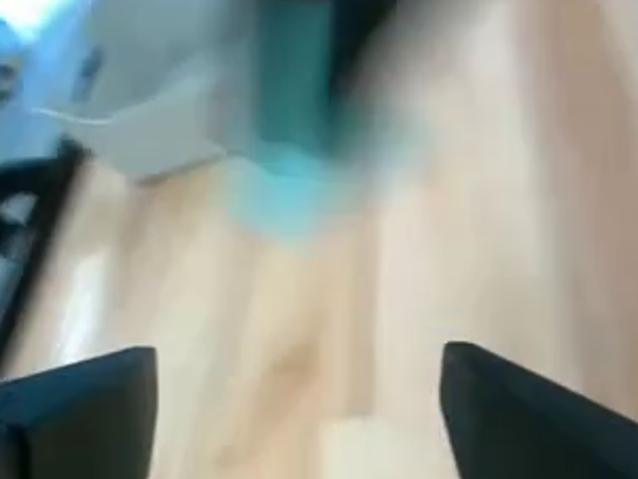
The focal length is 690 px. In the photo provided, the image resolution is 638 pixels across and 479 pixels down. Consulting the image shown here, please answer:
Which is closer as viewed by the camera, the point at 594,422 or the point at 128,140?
the point at 594,422

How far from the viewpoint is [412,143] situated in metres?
0.335

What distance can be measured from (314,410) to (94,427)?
20.3cm

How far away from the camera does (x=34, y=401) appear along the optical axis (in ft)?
0.231

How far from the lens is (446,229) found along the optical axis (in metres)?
0.293

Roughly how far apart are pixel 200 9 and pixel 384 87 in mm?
168

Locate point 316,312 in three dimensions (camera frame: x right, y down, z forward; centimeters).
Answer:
(-0.2, 3.2, 30.1)

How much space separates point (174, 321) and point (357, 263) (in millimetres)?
104

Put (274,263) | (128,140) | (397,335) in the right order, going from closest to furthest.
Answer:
(397,335) → (274,263) → (128,140)

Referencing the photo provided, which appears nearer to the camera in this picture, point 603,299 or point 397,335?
point 603,299

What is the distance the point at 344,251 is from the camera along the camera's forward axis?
315mm

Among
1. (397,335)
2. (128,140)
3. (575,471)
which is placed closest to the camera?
(575,471)

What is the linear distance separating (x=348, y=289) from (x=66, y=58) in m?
0.288

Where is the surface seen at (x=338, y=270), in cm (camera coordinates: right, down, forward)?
(0.7, 1.4, 30.9)

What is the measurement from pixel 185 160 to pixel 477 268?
0.696 feet

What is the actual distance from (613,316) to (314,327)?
11.6 cm

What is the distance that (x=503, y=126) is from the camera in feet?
1.022

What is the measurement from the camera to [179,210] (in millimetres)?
404

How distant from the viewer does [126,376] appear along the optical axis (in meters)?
0.089

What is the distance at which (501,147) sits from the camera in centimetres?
30.5

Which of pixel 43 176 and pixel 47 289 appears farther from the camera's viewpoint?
pixel 43 176

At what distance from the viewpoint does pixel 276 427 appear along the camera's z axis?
0.903 feet

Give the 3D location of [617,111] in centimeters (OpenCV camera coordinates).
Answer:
(11.5, -5.0, 28.4)
